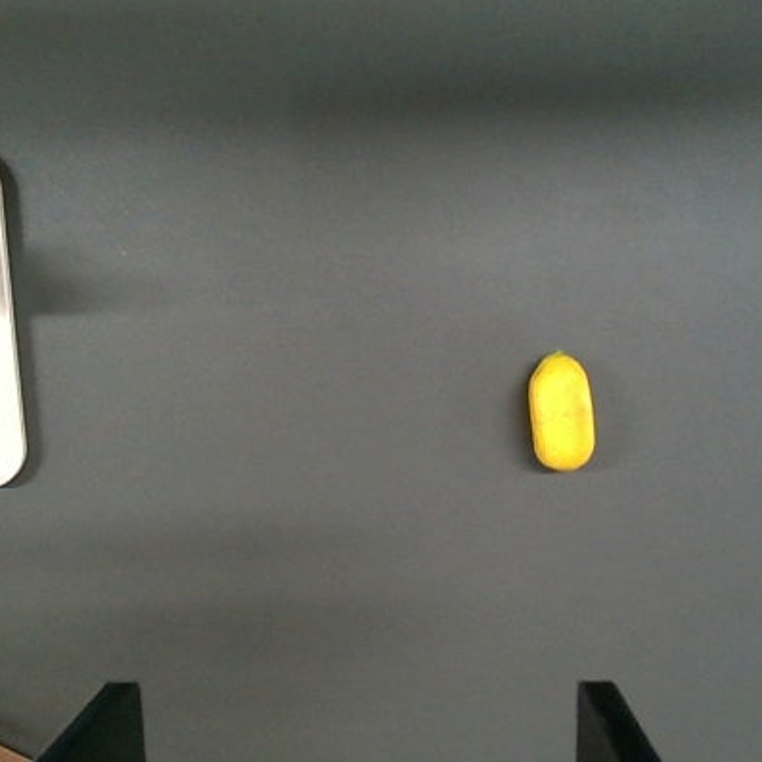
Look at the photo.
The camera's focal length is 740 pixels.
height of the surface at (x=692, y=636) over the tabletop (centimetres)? Measured up from the tabletop, the surface at (x=692, y=636) is at 0.0 centimeters.
